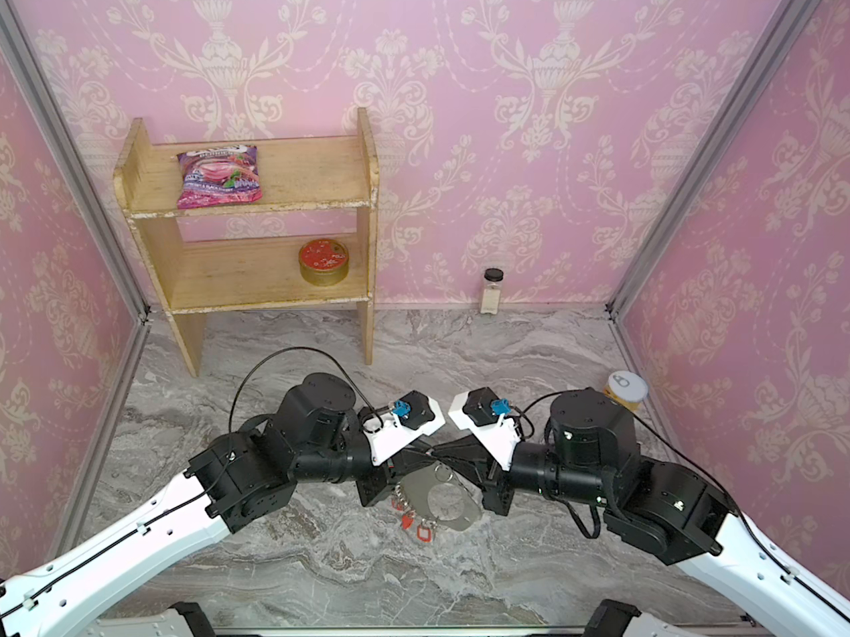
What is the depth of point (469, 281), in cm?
119.9
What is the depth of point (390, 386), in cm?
108.0
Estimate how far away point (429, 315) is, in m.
1.229
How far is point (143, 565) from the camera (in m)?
0.433
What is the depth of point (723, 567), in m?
0.427
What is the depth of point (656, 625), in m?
0.621
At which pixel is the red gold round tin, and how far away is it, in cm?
(323, 263), 96.5 cm
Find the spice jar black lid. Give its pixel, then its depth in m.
(492, 276), 1.173 m
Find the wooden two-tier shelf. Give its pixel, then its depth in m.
(195, 279), 0.990 m
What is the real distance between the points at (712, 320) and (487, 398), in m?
0.713
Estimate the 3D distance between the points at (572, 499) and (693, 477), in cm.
11.1
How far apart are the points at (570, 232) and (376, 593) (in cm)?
84.9
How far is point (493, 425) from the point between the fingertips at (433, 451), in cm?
12.9
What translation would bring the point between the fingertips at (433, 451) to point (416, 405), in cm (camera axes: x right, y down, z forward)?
-3.6, -7.0, -11.5
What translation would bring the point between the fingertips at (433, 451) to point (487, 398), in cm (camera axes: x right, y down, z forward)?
3.8, -7.8, -11.0
